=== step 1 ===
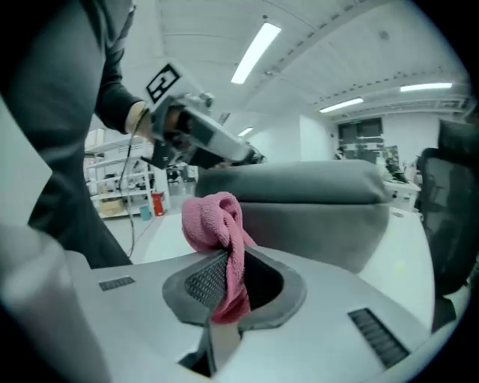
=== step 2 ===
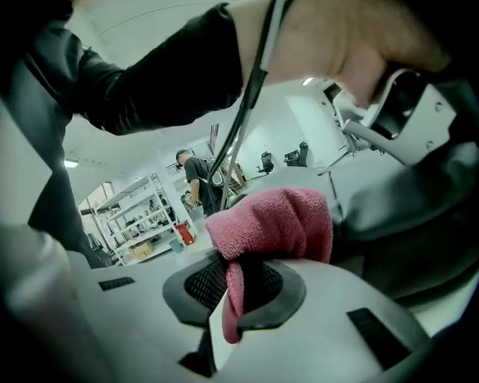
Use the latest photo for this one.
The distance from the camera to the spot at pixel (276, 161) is 13.8 feet.
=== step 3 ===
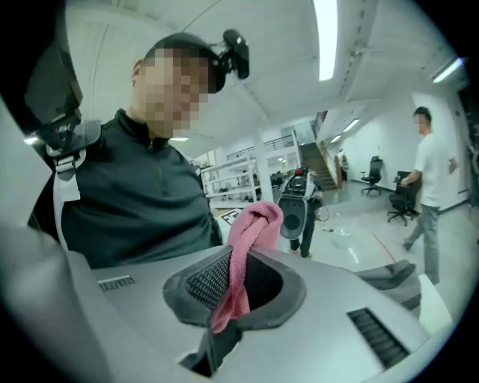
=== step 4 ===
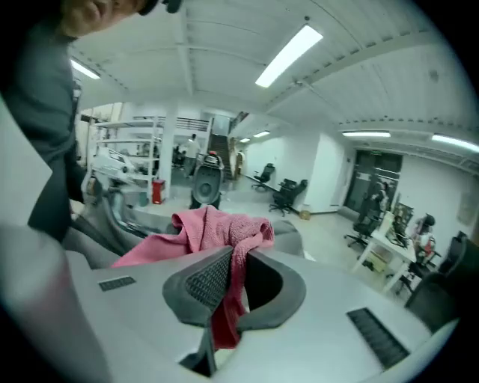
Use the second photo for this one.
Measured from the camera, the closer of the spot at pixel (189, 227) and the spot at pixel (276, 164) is the spot at pixel (189, 227).
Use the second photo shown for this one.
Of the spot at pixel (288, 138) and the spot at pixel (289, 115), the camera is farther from the spot at pixel (288, 138).
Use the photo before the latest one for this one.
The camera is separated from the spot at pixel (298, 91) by 6.6 feet.
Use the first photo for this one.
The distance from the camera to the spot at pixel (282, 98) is 8.7 feet.
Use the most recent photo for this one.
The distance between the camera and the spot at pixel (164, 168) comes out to 8.7 feet.
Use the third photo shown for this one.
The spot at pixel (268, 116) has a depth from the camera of 9.5 feet.
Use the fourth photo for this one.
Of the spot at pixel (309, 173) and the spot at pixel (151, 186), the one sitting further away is the spot at pixel (309, 173).
